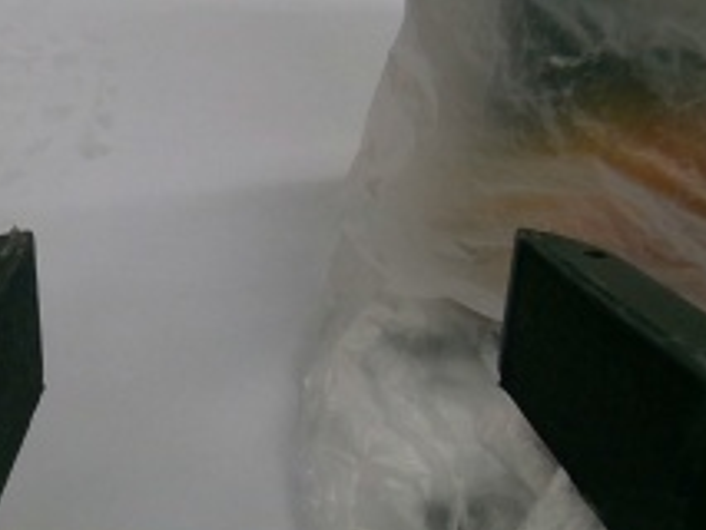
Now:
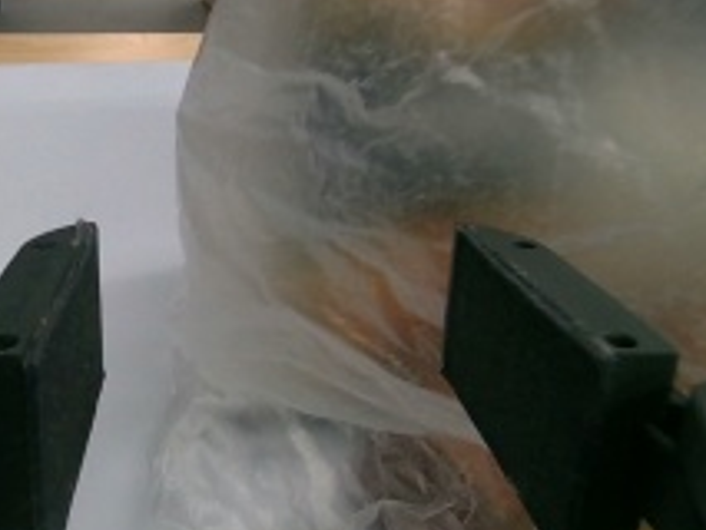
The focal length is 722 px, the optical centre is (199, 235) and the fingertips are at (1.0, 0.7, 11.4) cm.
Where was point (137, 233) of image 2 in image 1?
[271, 139]
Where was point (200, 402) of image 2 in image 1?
[369, 314]
